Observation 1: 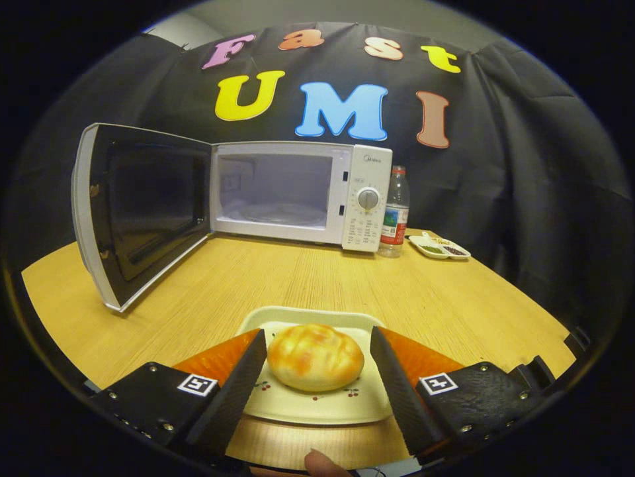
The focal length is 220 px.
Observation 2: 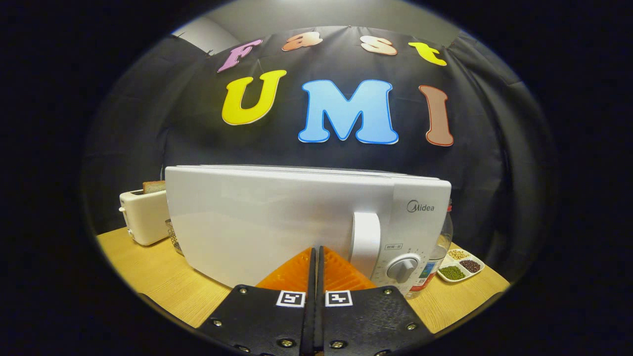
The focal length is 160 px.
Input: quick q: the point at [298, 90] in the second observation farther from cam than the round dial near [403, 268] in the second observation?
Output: yes
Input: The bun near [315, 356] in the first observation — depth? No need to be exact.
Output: Looks like 12 cm.
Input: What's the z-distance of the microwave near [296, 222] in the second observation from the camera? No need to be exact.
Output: It's about 14 cm away.
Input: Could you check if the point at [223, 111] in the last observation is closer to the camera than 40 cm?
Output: no
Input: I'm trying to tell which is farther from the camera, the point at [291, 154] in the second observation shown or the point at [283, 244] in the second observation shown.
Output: The point at [291, 154] in the second observation shown is farther.
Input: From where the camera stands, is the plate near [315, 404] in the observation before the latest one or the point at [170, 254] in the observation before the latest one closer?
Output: The plate near [315, 404] in the observation before the latest one.
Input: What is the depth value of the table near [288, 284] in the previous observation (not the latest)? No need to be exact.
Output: Close to 31 cm.
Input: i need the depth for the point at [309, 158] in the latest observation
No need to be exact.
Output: That's 54 cm.
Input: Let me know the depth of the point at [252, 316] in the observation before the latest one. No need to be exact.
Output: It's about 20 cm away.
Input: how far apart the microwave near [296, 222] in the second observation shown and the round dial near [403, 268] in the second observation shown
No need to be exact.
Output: Roughly 12 cm.
